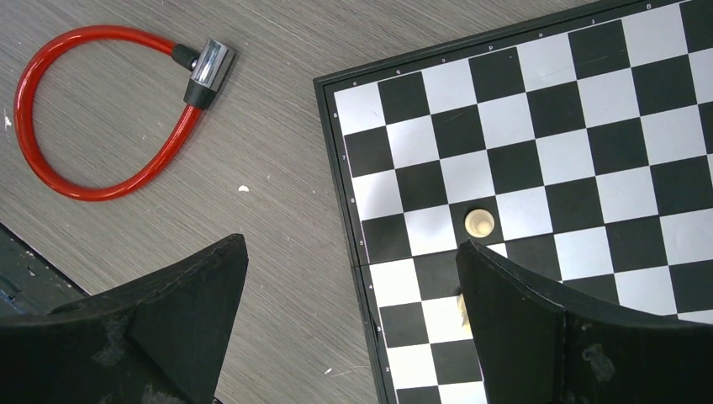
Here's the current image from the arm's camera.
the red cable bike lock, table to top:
2cm.
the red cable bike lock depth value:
31cm.
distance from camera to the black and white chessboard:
26cm.
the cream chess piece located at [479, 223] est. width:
2cm.
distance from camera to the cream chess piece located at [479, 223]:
27cm.
